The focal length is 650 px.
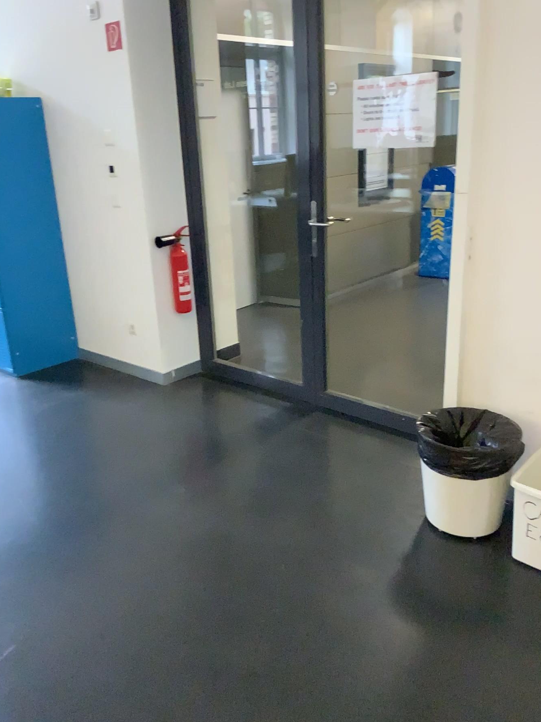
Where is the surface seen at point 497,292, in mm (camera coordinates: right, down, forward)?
(871, -262, 2481)

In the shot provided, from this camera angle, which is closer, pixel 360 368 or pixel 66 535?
pixel 66 535

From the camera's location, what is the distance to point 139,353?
163 inches

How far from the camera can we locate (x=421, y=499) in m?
2.63

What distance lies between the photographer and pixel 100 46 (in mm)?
3610

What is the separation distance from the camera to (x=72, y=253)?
4.36m

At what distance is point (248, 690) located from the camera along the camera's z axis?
1.82 m

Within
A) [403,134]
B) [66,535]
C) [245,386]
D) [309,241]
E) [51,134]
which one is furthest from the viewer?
[51,134]

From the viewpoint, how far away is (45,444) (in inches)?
131

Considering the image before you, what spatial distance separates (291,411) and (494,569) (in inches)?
61.1

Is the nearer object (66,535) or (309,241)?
(66,535)

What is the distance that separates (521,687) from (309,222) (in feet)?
7.54

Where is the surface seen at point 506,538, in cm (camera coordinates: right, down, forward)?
(85, 64, 235)

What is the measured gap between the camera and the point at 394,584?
7.26ft

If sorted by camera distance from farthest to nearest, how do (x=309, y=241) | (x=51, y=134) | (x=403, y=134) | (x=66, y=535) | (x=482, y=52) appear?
(x=51, y=134), (x=309, y=241), (x=403, y=134), (x=66, y=535), (x=482, y=52)

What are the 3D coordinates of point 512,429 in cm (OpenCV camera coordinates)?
(93, 26, 249)

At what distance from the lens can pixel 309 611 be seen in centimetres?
211

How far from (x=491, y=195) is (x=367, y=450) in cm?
133

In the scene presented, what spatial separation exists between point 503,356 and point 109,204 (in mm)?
2565

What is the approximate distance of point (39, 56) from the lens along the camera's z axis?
401 cm

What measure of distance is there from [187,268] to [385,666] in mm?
2700

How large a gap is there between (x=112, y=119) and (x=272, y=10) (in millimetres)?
1721
